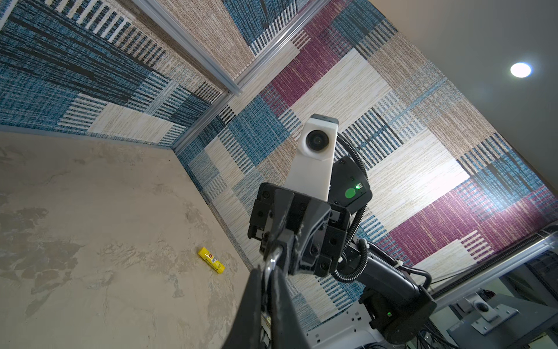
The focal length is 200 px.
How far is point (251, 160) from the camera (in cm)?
82.7
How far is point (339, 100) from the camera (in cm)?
72.7
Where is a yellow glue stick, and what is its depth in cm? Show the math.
Location: (208, 257)
Endpoints: (200, 249), (223, 271)
Span in the image = √((223 − 200)² + (271 − 249)²) = 32 px
Physical span ≈ 10.0 cm
Distance from the camera = focal length × physical span ÷ span in the image = 200 × 10.0 ÷ 32 = 62.5 cm
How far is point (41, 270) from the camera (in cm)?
31.7
